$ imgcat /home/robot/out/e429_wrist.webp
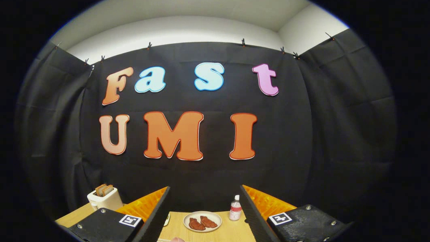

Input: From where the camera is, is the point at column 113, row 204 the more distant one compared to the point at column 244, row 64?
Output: No
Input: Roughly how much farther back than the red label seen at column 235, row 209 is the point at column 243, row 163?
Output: Around 20.0 cm
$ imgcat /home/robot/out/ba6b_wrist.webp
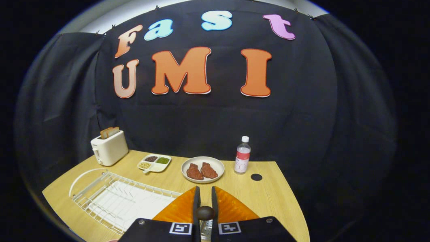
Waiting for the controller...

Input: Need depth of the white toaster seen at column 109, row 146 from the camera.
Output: Around 49.7 cm
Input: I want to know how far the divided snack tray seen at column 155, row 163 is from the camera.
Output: Around 57.5 cm
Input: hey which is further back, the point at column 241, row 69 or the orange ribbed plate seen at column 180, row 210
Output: The point at column 241, row 69
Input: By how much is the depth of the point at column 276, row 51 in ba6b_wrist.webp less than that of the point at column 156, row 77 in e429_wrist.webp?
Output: 18.7 cm
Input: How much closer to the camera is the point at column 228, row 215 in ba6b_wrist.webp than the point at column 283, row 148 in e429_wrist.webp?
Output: 66.5 cm
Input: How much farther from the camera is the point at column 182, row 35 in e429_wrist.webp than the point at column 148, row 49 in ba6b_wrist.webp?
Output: 27.9 cm
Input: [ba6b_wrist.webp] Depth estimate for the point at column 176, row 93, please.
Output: Around 67.4 cm
